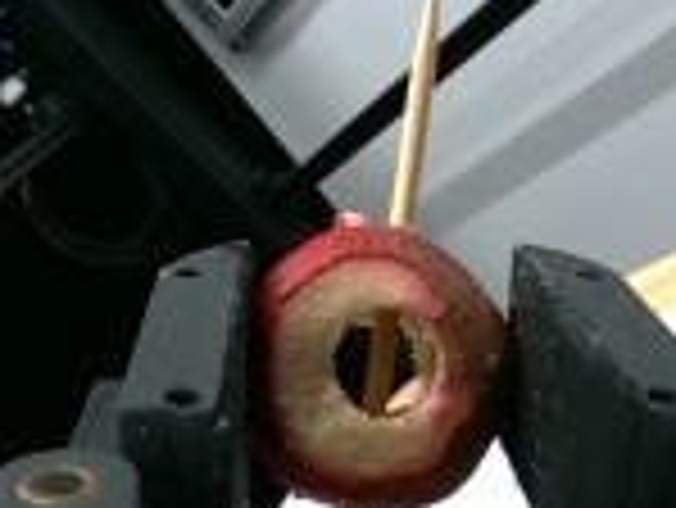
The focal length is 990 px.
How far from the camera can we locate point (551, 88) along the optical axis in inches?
62.97

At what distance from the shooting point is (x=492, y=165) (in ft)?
5.628

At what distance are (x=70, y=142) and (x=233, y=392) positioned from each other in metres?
1.484

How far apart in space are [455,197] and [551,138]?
212mm

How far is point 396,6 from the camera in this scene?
157.4cm

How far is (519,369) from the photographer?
0.107m

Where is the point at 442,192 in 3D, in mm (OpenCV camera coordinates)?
(185, -109, 1780)

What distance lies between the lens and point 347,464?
3.95 inches

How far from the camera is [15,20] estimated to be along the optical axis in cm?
146.5

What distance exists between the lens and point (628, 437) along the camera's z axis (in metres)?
0.077

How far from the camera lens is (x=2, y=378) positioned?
1.351 meters

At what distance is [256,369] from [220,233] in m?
1.513

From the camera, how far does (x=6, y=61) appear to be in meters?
1.502

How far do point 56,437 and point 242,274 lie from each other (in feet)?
4.439

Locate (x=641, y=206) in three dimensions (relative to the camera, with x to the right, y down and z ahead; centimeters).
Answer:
(49.5, -7.7, 163.2)

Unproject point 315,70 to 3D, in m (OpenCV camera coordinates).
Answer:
(-0.041, -0.313, 1.696)
